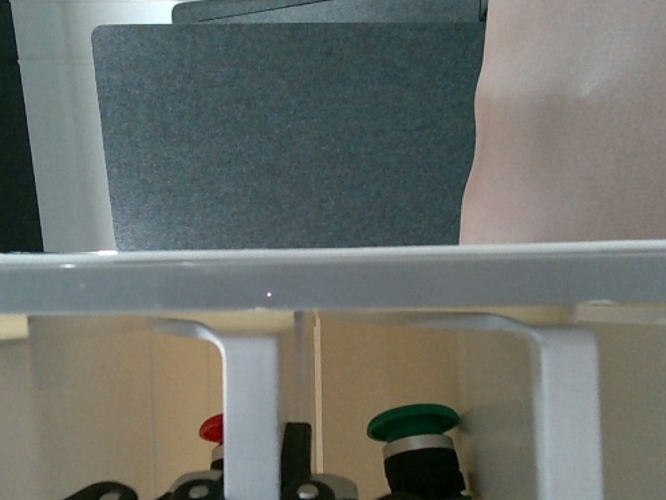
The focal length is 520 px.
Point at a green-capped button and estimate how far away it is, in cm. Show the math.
Location: (412, 422)
Opposite edges: (368, 428), (458, 415)
Apparent size = sqrt((458 - 368)**2 + (428 - 415)**2) = 91 px
Physical size ~ 3.7 cm
Depth = focal length * physical size / apparent size = 520 * 3.7 / 91 = 21.1 cm
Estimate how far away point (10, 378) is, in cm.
12.0
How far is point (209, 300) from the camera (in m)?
0.104
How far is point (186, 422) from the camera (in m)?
0.230
